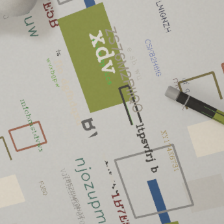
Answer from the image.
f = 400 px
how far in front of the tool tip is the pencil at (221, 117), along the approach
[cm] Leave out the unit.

14.9

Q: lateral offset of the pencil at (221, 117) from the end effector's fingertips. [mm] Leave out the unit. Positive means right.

+81

